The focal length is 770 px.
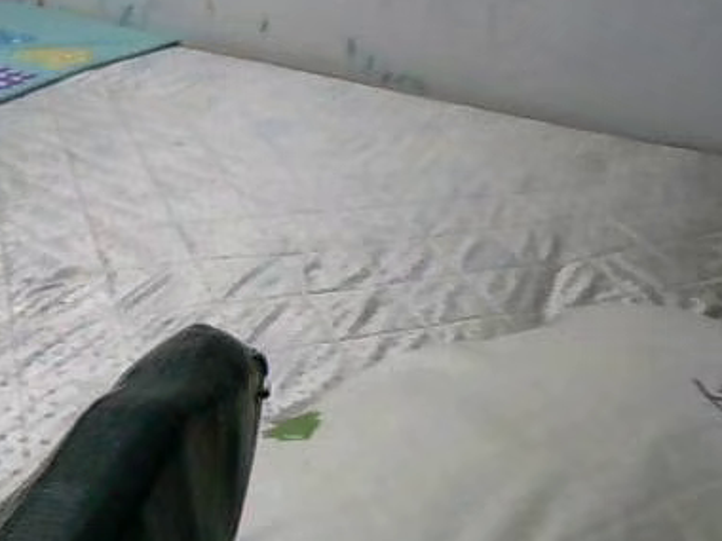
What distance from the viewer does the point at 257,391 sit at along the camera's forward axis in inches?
4.00

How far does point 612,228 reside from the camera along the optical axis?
1.031 metres

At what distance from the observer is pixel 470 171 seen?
117.6cm

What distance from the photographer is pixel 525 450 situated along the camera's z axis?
0.411 metres

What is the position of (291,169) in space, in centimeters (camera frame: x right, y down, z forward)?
(-9.5, -14.2, 114.6)

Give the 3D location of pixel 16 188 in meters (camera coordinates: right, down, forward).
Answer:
(-0.429, -0.100, 1.047)

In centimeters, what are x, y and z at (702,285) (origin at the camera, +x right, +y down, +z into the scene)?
(41.7, 1.7, 90.9)

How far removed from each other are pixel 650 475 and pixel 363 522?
157mm

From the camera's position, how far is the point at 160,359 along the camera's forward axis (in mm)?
86

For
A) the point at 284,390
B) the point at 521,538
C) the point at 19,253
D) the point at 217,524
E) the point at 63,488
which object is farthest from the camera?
the point at 19,253

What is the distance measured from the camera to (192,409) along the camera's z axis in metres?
0.077

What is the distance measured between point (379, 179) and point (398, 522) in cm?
79.9

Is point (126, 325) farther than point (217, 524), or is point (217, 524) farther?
point (126, 325)

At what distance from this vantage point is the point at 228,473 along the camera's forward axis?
8.8 cm

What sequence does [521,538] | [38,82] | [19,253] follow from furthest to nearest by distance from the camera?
[38,82], [19,253], [521,538]

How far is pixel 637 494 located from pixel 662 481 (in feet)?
0.064

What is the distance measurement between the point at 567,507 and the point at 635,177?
90.8 cm

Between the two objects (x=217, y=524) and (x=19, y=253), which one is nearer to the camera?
(x=217, y=524)

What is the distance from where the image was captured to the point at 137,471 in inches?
2.61

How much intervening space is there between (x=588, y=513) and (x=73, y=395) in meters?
0.484

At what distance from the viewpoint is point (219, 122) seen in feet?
4.223

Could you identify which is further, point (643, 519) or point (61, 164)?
point (61, 164)

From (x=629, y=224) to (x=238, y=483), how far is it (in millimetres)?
1031
